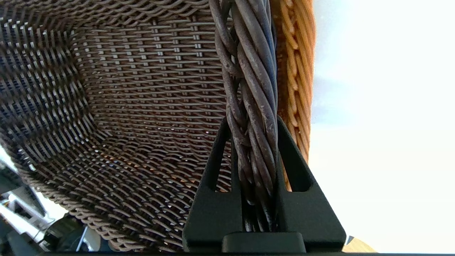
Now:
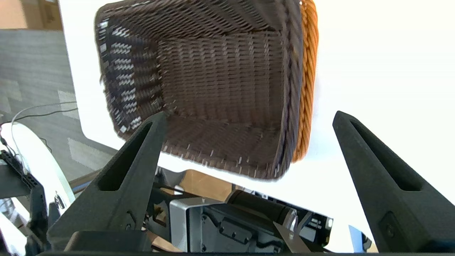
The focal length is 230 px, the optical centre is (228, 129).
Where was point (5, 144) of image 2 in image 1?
out of view
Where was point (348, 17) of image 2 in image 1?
out of view
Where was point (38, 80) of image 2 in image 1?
out of view
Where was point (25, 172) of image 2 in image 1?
[0, 166]
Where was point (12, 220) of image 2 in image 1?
[10, 207]
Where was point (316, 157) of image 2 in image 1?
[315, 157]
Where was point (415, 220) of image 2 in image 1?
on the gripper
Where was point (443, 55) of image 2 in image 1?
out of view
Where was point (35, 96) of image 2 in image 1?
out of view
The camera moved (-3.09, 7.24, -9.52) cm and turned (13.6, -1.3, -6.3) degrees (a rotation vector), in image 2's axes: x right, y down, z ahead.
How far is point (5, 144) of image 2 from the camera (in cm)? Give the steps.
Match in image 1: out of view, so can't triangulate
Depth ~ 96.3 cm
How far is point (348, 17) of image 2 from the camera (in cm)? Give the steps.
Match in image 1: out of view, so can't triangulate
Depth ~ 31.1 cm
